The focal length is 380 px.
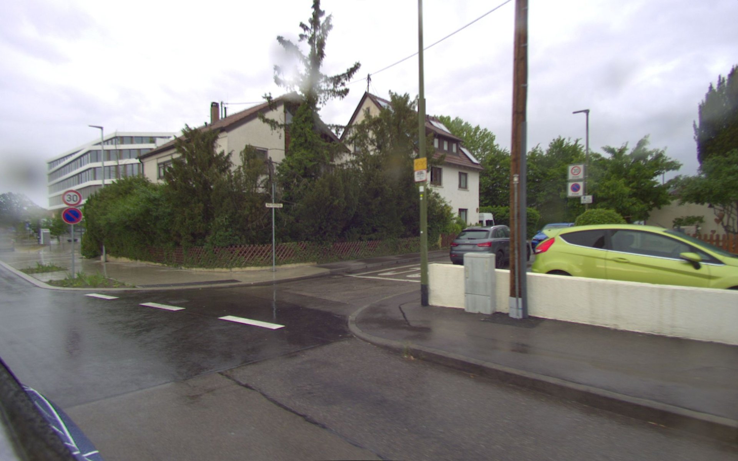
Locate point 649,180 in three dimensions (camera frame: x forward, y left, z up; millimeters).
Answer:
(14950, -11163, 1838)

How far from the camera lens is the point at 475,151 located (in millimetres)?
41506

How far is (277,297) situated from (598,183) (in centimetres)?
1323

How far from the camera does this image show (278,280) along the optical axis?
12855mm

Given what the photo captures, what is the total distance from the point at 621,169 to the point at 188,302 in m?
18.2

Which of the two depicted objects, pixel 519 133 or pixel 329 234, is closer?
pixel 519 133

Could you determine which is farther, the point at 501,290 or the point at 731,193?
the point at 731,193

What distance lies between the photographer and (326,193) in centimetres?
1462

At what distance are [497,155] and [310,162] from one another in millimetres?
32441

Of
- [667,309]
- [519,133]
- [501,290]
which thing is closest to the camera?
[667,309]

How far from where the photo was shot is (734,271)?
5.41 m

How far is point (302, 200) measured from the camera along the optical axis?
1588 cm

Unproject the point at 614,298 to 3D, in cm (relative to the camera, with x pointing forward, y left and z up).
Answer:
(509, -333, -89)

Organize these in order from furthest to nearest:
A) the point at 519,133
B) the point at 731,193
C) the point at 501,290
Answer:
the point at 731,193 > the point at 501,290 > the point at 519,133

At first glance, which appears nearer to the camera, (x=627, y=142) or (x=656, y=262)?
(x=656, y=262)

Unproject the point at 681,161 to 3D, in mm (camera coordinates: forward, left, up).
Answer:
(14951, -12397, 2574)

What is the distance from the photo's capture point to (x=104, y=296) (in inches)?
402

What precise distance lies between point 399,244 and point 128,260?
562 inches

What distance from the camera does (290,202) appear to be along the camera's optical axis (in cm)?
1673

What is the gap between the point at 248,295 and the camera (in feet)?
45.7

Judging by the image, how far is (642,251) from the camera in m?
6.04

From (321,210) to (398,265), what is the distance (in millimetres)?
4518

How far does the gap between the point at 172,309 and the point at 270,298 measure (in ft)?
15.0
